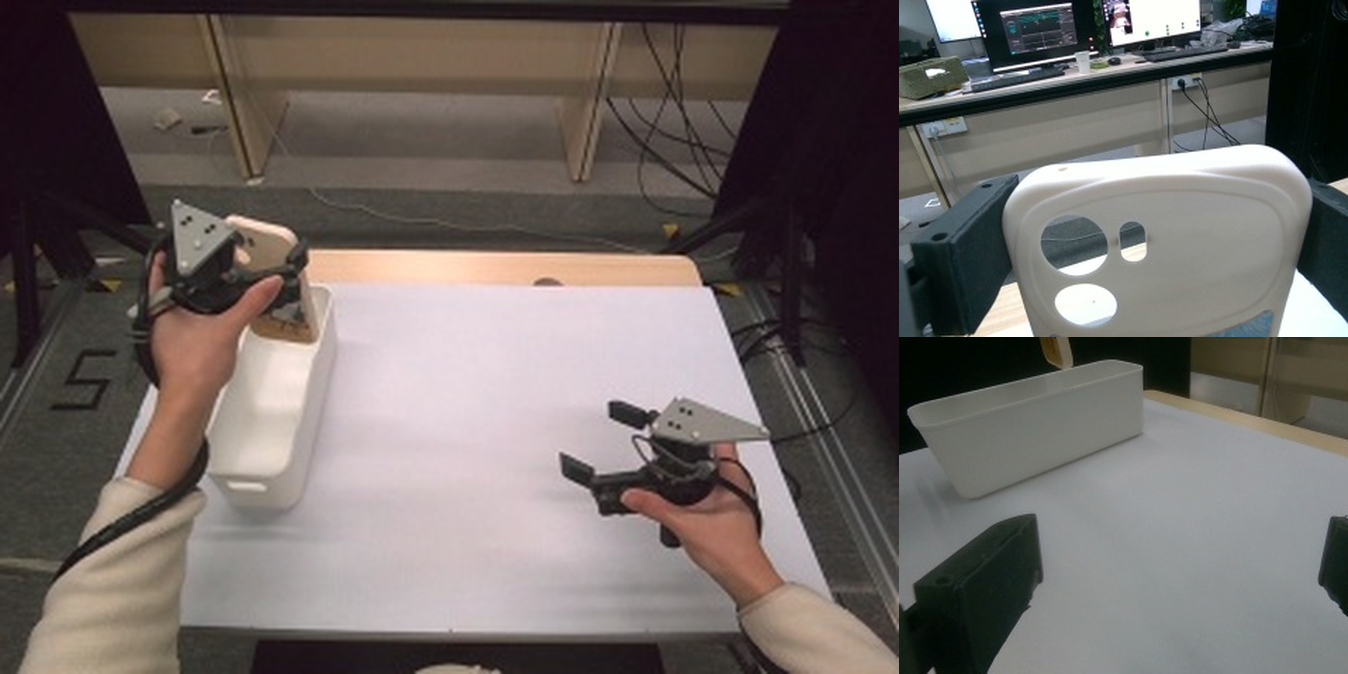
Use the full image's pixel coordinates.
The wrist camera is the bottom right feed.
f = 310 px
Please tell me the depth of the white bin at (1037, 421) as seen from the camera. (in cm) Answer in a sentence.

The white bin at (1037, 421) sits 35.1 centimetres from the camera.

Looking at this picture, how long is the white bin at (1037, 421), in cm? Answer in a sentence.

Based on the photo, the length of the white bin at (1037, 421) is estimated at 26.0 centimetres.

